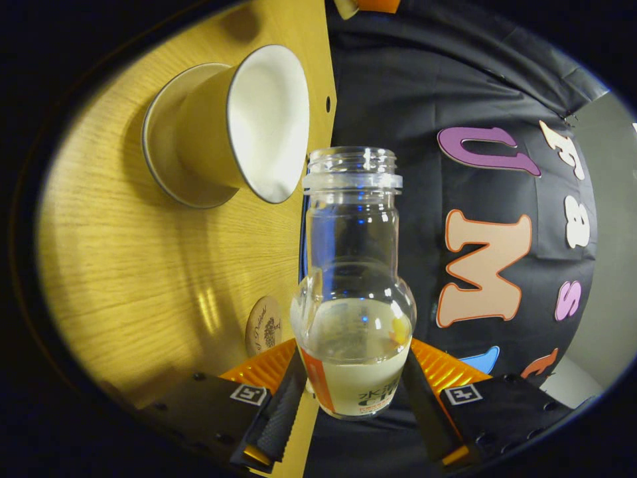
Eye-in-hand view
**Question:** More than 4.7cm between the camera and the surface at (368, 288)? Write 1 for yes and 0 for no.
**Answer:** 1

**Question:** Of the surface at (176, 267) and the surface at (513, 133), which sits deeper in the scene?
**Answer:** the surface at (513, 133)

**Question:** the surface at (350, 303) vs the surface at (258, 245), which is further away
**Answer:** the surface at (258, 245)

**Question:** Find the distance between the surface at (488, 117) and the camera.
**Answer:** 46.8cm

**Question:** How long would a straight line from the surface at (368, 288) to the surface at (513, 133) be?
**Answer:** 91.3cm

